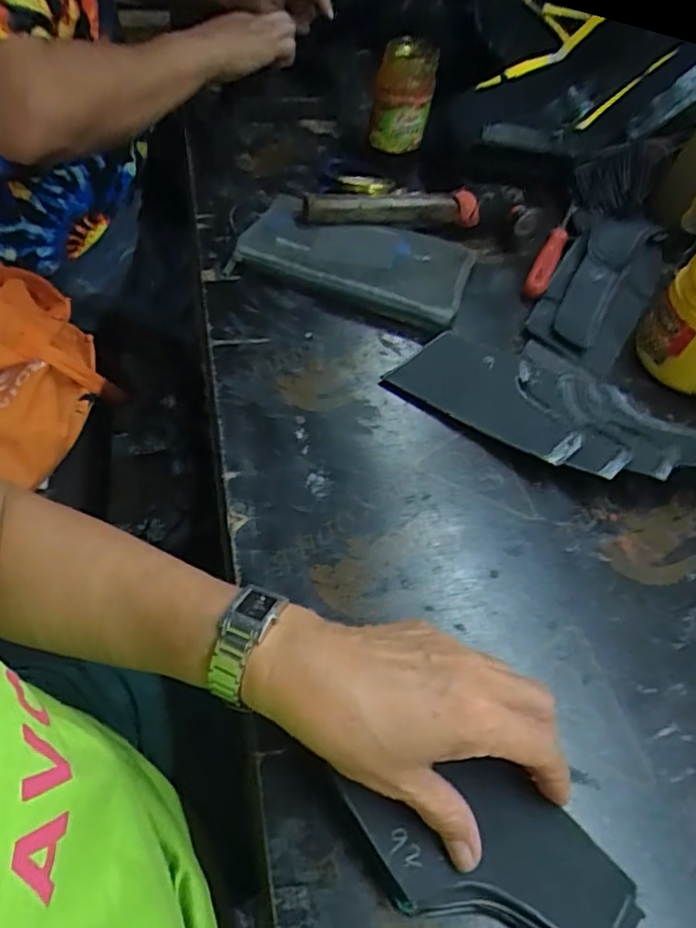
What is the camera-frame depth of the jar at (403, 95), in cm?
61.7
